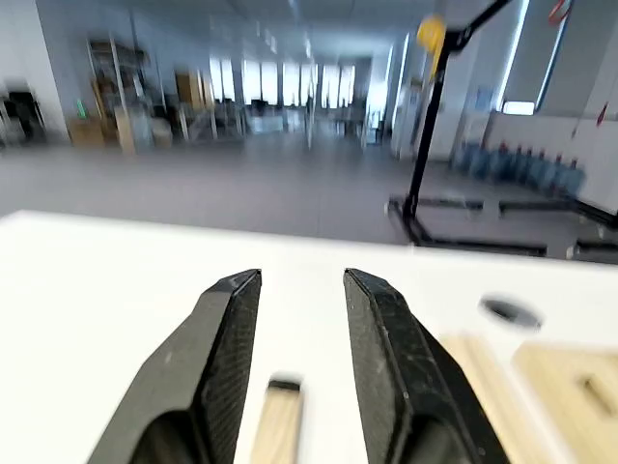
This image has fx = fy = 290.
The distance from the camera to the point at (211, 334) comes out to 6.2 cm.
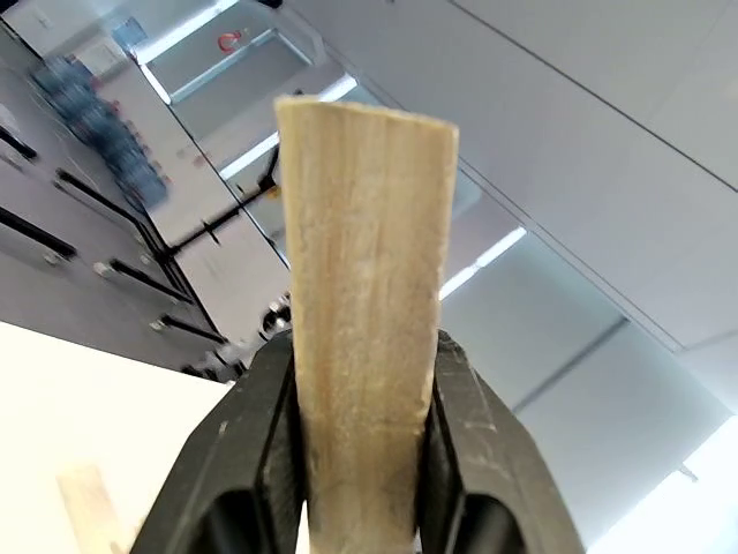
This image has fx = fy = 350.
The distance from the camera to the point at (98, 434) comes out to 43.8 cm.
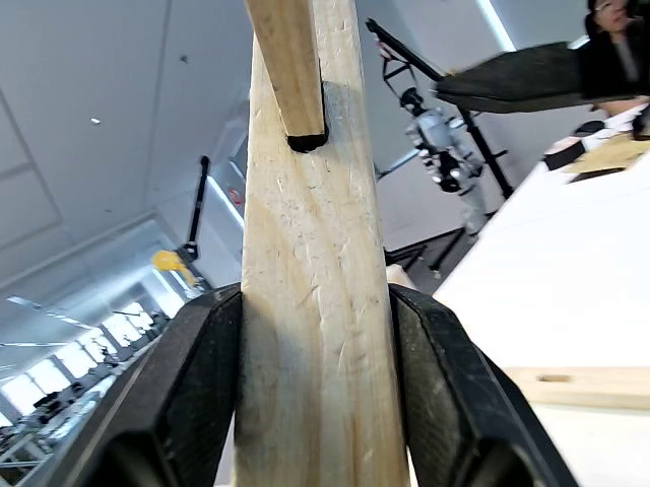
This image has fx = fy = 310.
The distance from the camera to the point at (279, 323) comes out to 8.0 cm.
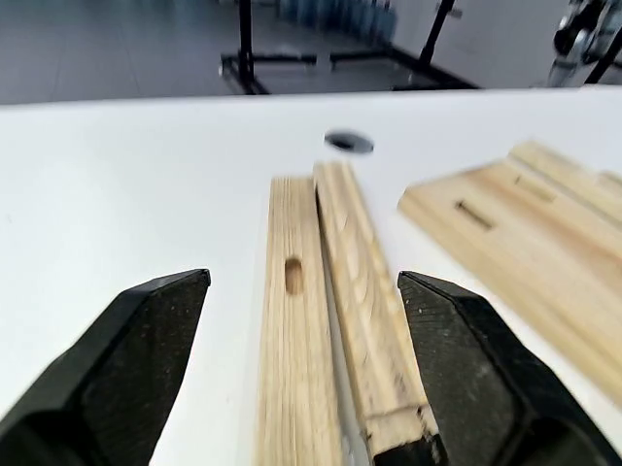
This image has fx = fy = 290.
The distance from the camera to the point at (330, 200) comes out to 23.1 cm.
